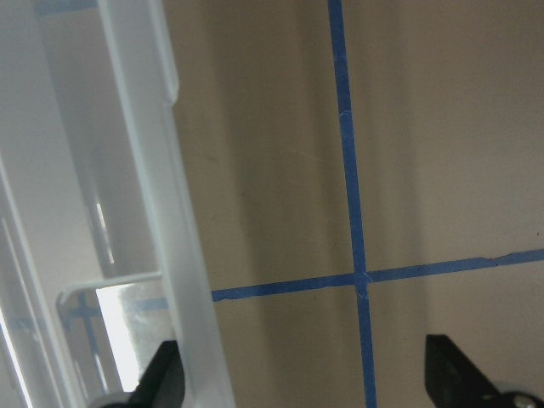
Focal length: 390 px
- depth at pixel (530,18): 11in
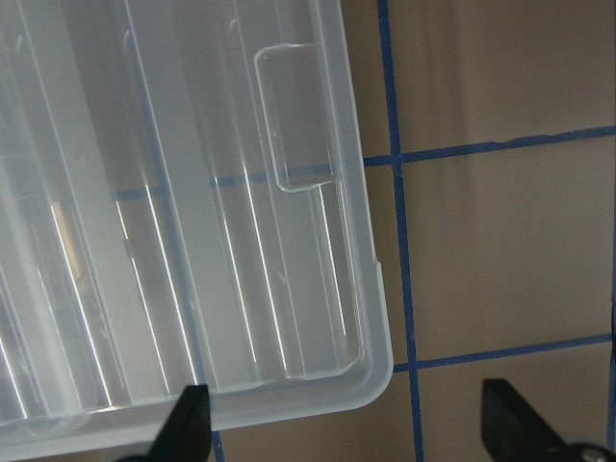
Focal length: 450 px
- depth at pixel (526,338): 20in
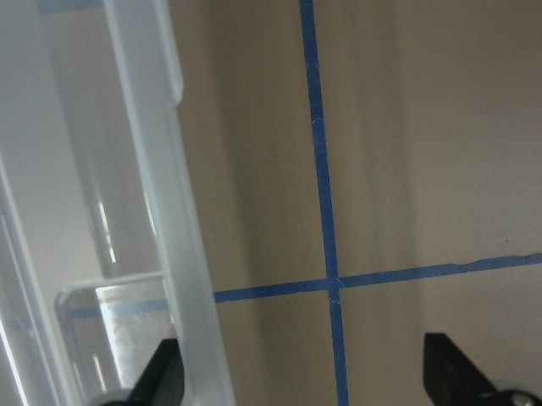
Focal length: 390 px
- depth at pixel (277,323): 13in
